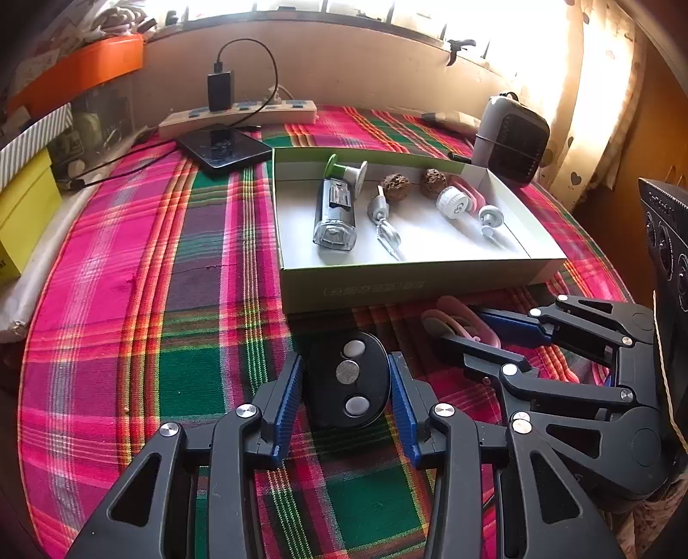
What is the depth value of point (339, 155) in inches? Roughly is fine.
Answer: The camera is 8 inches from point (339, 155).
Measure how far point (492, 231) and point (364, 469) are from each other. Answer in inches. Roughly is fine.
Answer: roughly 9 inches
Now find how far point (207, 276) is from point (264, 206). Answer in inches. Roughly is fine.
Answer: About 3 inches, straight-line.
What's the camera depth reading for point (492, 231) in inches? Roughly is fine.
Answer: Close to 9 inches.
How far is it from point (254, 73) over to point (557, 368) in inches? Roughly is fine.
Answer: About 25 inches apart.
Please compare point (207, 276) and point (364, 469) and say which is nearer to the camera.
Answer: That would be point (364, 469).
